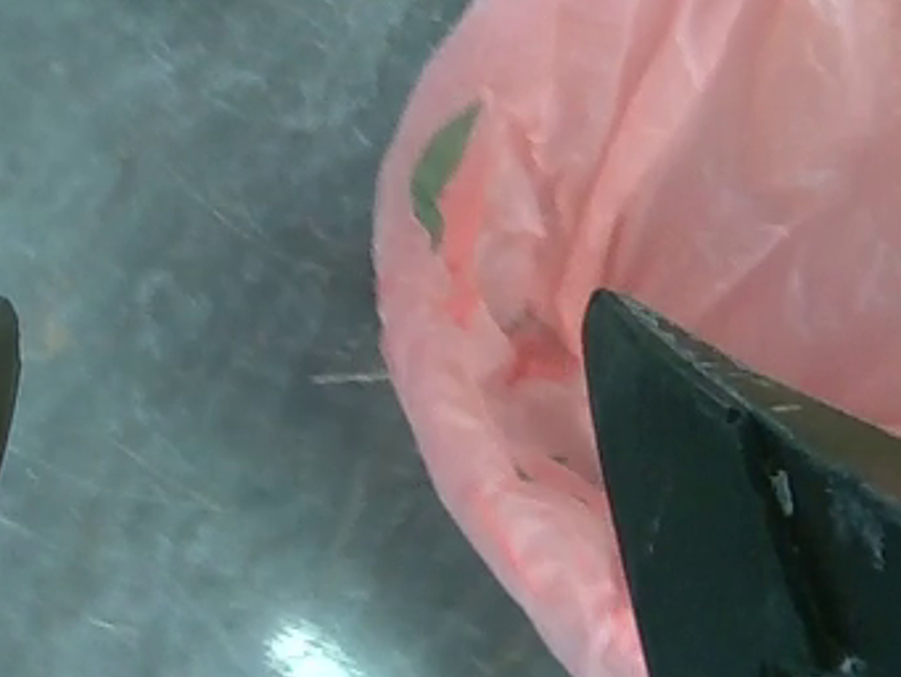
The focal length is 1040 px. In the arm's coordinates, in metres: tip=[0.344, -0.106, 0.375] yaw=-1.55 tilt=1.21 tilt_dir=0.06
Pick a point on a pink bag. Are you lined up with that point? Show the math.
Pink bag: pixel (701, 91)
Going straight down, the gripper lands at: (384, 474)
Error right in the picture ~ 0.117 m
Error up in the picture ~ 0.114 m
Picture right, in the arm's axes = (cos(yaw), sin(yaw)) = (cos(-1.55), sin(-1.55)) = (0.021, -1.000)
Picture up, in the arm's axes = (-sin(yaw), cos(yaw)) = (1.000, 0.021)
Move = error right * picture right + error up * picture up = 0.117 * (0.021, -1.000) + 0.114 * (1.000, 0.021) = (0.116, -0.115) m
Target = tip + move = (0.344, -0.106) + (0.116, -0.115) = (0.460, -0.221) m
Length of the move = sqrt(0.116**2 + (-0.115)**2) = 0.163 m
Lined up (within 0.02 m)? 0.163 >= 0.02, so no
